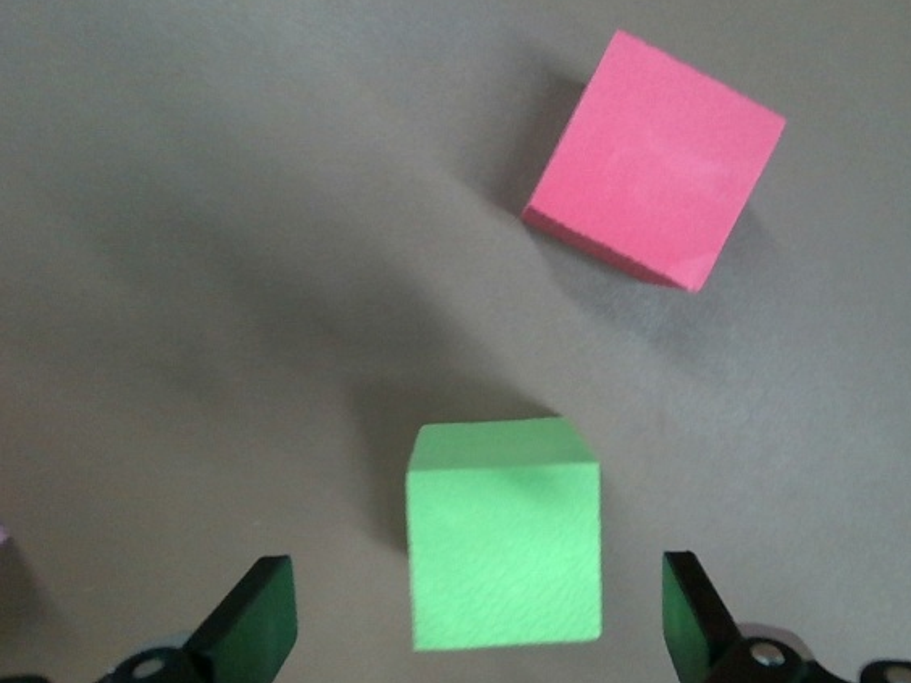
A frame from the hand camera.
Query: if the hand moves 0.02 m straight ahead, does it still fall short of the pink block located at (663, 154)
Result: yes
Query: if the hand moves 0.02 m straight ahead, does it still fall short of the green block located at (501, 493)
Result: yes
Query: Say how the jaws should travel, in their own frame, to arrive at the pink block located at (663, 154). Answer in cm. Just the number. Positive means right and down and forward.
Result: 5.5, -11.1, 3.9
